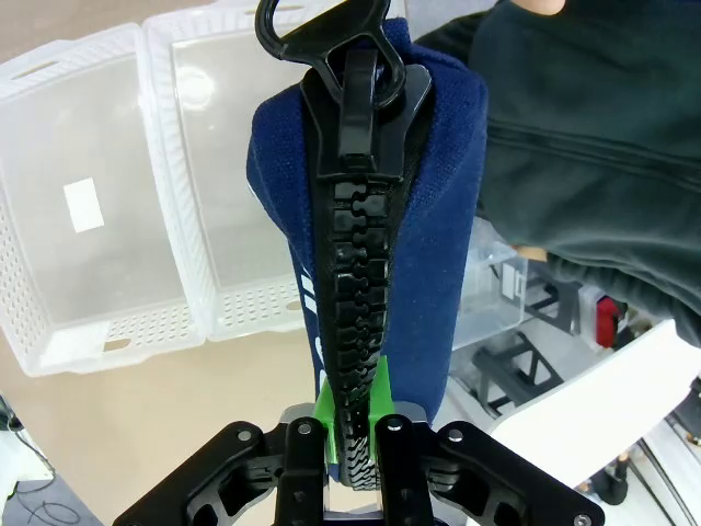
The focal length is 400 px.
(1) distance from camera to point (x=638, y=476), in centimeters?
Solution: It's roughly 286.1 centimeters from the lens.
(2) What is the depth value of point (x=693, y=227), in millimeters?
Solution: 226 millimeters or so.
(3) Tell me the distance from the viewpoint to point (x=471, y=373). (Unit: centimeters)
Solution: The camera is 187.3 centimeters from point (x=471, y=373).
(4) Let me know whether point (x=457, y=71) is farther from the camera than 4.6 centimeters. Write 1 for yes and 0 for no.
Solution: 1
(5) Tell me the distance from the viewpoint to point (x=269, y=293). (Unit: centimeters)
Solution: The camera is 40.4 centimeters from point (x=269, y=293).
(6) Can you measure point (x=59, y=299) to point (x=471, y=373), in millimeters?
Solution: ~1837 millimeters
